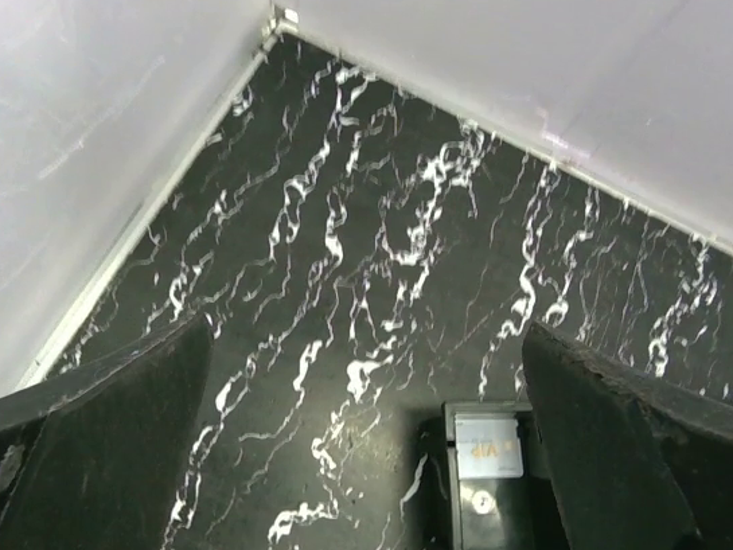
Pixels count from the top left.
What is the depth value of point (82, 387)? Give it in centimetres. 9
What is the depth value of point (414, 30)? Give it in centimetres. 60
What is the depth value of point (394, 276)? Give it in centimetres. 57
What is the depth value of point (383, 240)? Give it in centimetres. 58
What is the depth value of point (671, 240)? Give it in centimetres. 65
